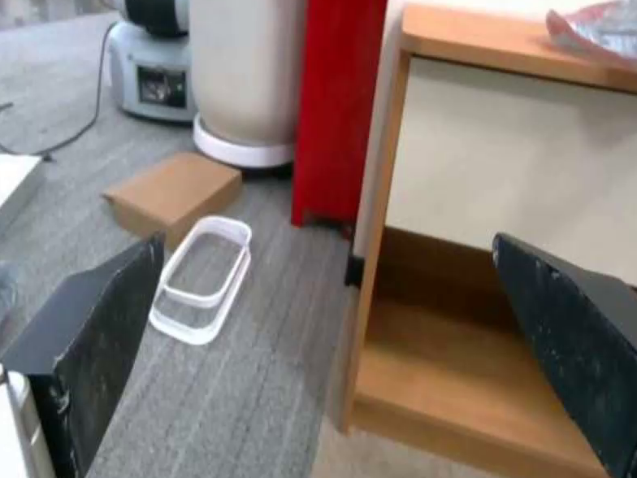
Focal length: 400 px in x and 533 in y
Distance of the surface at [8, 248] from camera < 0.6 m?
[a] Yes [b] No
[b] No

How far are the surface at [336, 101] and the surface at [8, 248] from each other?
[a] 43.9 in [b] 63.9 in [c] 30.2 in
[c] 30.2 in

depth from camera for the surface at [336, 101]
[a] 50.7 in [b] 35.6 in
[b] 35.6 in

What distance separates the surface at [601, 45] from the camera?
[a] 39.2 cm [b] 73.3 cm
[a] 39.2 cm

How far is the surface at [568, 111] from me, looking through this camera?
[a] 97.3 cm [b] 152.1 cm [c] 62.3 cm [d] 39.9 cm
[d] 39.9 cm

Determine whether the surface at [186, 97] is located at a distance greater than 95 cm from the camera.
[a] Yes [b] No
[a] Yes

